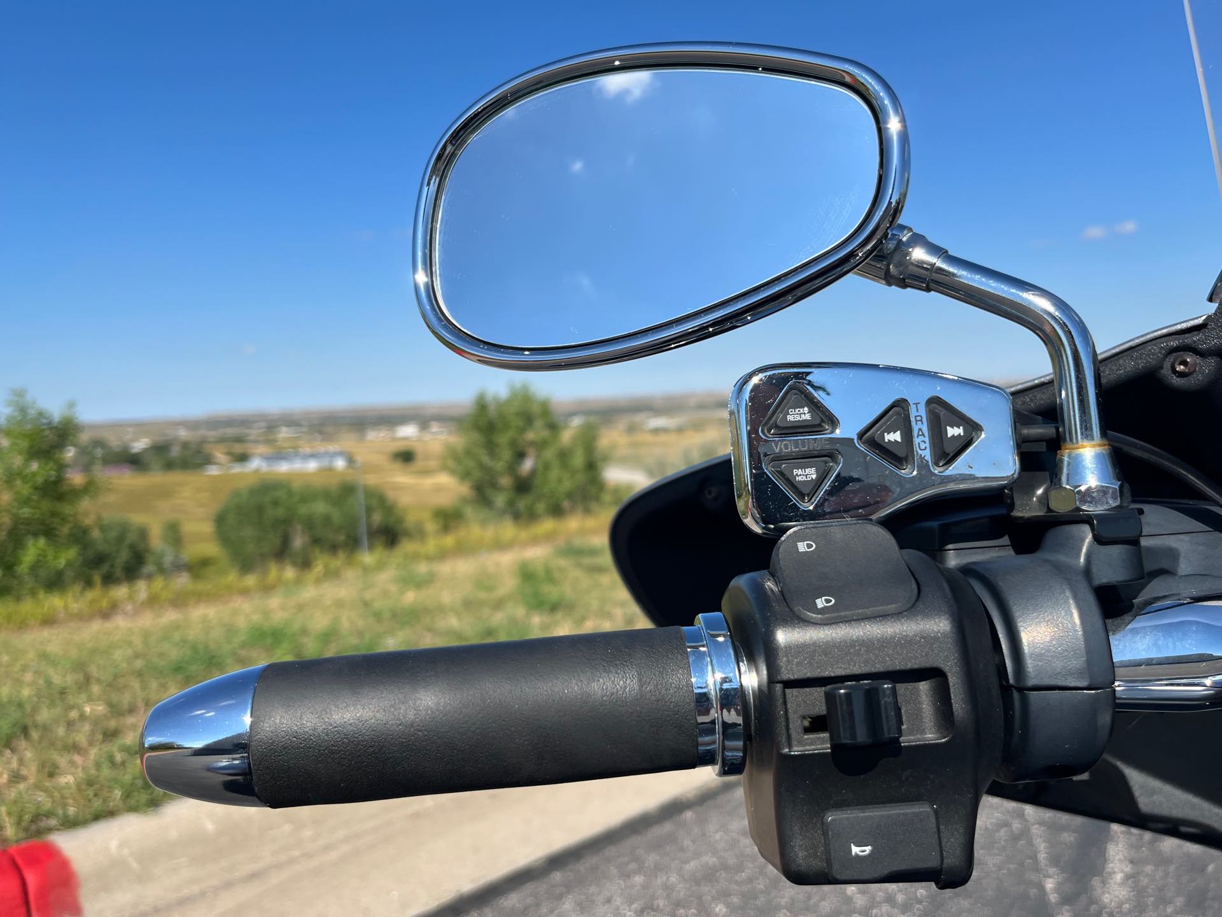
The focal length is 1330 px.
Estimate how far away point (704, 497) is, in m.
0.514
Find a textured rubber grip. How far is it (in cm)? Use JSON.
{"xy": [473, 716], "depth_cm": 30.6}
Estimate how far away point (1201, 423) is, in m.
0.443
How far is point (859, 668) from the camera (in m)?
0.295
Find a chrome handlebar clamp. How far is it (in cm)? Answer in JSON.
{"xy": [716, 695], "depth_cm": 30.7}
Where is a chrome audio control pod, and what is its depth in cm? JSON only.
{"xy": [862, 442], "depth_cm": 36.0}
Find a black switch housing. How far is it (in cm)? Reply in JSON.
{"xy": [863, 705], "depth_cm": 28.6}
